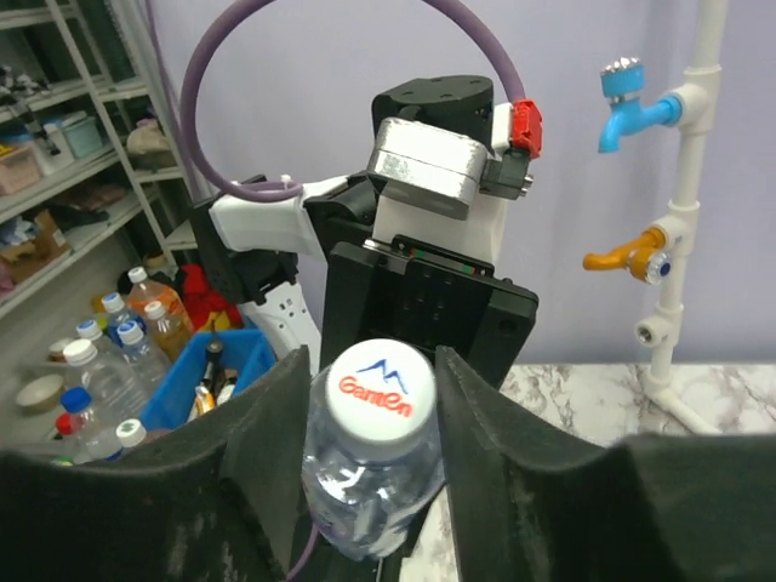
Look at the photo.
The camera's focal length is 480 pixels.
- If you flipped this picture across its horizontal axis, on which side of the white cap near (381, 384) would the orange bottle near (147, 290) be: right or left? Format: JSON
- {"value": "left"}
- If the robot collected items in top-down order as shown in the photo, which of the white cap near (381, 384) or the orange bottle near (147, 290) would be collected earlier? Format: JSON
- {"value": "the orange bottle"}
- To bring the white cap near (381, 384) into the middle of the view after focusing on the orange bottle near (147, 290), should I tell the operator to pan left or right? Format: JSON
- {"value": "right"}
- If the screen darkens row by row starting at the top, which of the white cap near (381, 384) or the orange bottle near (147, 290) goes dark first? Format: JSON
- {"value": "the orange bottle"}
